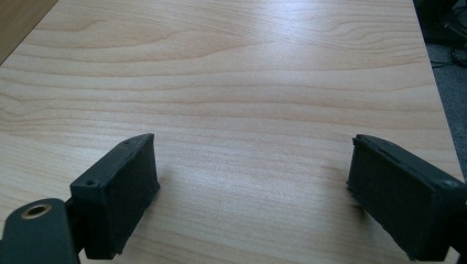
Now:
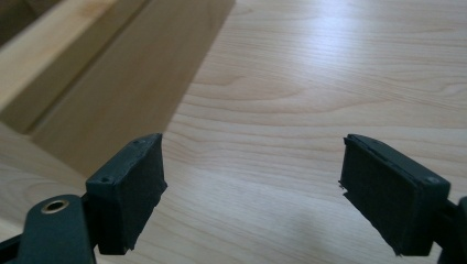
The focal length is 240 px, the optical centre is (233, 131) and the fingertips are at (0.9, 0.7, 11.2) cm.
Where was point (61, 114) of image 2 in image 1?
out of view
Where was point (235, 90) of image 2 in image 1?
[88, 37]
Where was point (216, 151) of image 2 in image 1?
[43, 111]
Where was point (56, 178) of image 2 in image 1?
out of view
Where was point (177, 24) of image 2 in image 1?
out of view
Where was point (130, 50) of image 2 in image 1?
out of view
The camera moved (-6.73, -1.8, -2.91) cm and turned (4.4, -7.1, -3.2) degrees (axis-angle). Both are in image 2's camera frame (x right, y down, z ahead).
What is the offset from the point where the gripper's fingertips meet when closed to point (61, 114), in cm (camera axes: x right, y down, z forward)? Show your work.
Match in image 1: out of view, so can't triangulate
Estimated depth ≈ 9.1 cm
Right of the camera = (x − centre x) × depth / focal length = (61 − 233) × 9.1 / 240 = -6.5 cm
Down from the camera = (y − centre y) × depth / focal length = (114 − 131) × 9.1 / 240 = -0.6 cm
From the fingertips = (right, down, depth) − fingertips = (-6.5, -0.6, 9.1) − (0.9, 0.7, 11.2) = (-7.4, -1.3, -2.1) cm
Would the fingertips close on that exact spot? no
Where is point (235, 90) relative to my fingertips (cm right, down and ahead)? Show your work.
Match in image 1: (88, 37)
Lens distortion: small
Without the rotation = (88, 37) rotated by (-4.4, 7.1, 3.2) degrees = (133, 56)
Parallax in x = 133 − 235 = -102 px
Pixels from centre = 133 − 233 = -100 px
Depth = (focal length × move right − pixels from centre × move ahead) / parallax = (240 × (-6.73) − (-100) × (-2.91)) / (-102) = (-1615.2 − 291) / (-102) = -1906.2 / (-102) = 18.7 cm
Right of the camera = (x − centre x) × depth / focal length = (235 − 233) × 18.7 / 240 = 0.2 cm
Down from the camera = (y − centre y) × depth / focal length = (90 − 131) × 18.7 / 240 = -3.2 cm
From the fingertips = (right, down, depth) − fingertips = (0.2, -3.2, 18.7) − (0.9, 0.7, 11.2) = (-0.7, -3.9, 7.5) cm
Would the fingertips close on that exact spot? no
